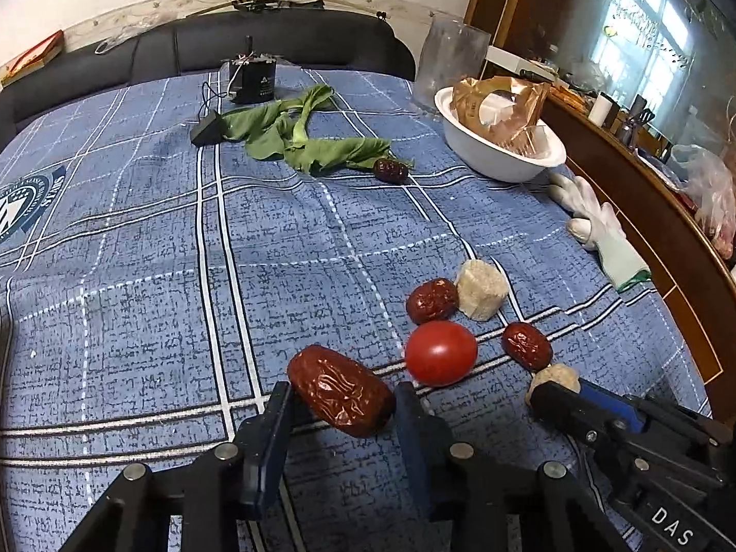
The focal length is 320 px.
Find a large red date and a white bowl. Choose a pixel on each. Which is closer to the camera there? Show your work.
Large red date: pixel (340, 390), depth ≈ 11.2 cm
White bowl: pixel (500, 154), depth ≈ 22.8 cm
Depths: 11.2 < 22.8
Answer: large red date
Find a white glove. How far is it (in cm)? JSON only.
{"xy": [604, 234], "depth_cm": 22.2}
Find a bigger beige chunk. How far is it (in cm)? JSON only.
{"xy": [481, 288], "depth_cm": 15.0}
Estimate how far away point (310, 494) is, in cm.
10.5
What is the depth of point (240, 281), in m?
0.152
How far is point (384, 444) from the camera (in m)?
0.121
